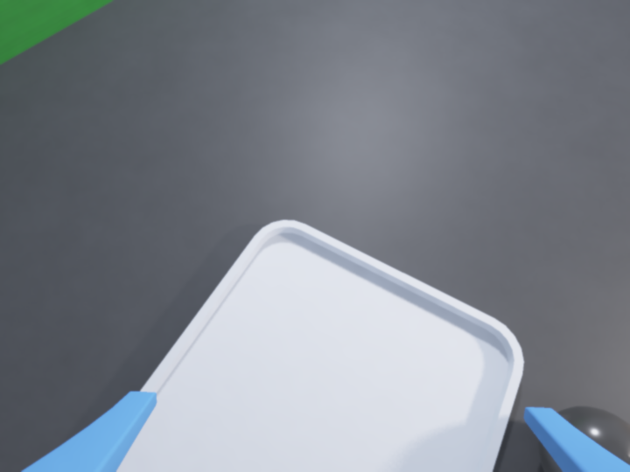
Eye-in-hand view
Q: what depth is the ball at (595, 428) at
A: 26.6 cm
Q: From where the camera stands, is the spot at (245, 247) or the tray at (328, 371) closer?
A: the tray at (328, 371)
Q: For this image, determine the depth of the spot at (185, 365).
A: 33.8 cm
Q: please estimate depth for the spot at (90, 107)
A: 48.2 cm
Q: From this vantage point, how far off is the spot at (150, 50)?
A: 53.4 cm
